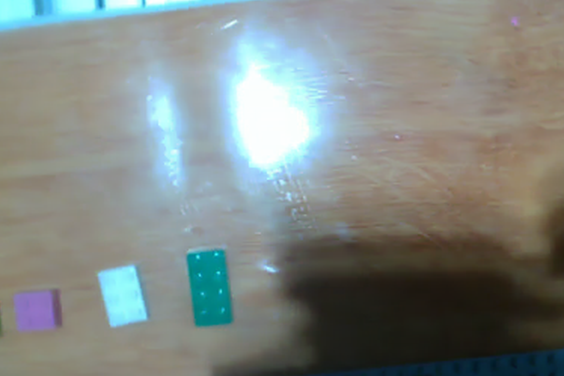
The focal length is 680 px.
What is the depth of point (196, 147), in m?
0.294
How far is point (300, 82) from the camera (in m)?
0.291
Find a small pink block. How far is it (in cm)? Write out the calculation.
Pixel: (38, 304)
Edge pixels: (15, 313), (58, 308)
Size in the image = sqrt((58 - 15)**2 + (313 - 308)**2) = 43 px
Real size ~ 1.8 cm
Distance = focal length * real size / size in the image = 680 * 1.8 / 43 = 28.5 cm
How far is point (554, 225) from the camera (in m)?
0.293
